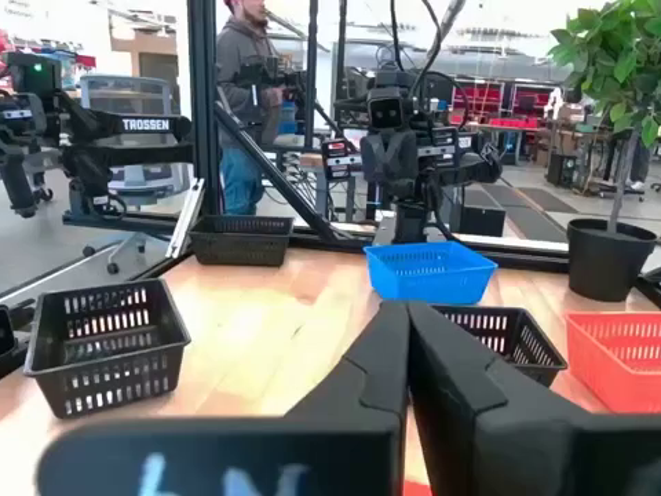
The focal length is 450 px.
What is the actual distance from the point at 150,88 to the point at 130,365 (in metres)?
2.862

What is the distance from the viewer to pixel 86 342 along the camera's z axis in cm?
47.9

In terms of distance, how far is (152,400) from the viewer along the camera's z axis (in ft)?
1.286

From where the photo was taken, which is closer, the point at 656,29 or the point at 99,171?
the point at 656,29

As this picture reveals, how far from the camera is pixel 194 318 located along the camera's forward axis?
0.537 m

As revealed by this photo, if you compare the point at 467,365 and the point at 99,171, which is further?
the point at 99,171

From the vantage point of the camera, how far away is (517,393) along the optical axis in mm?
61

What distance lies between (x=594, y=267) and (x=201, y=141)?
64.6 centimetres

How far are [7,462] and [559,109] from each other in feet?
14.299

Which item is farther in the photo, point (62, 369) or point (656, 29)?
point (656, 29)

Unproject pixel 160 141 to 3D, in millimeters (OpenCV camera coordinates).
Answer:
(-307, -194, 835)

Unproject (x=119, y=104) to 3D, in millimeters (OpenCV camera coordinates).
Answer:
(-1212, -830, 2665)

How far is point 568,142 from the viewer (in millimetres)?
3821

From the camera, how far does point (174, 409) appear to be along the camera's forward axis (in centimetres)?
38.0

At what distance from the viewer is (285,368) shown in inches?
17.38

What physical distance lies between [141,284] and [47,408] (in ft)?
0.503

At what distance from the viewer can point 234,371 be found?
435 millimetres

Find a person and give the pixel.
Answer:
(240, 46)
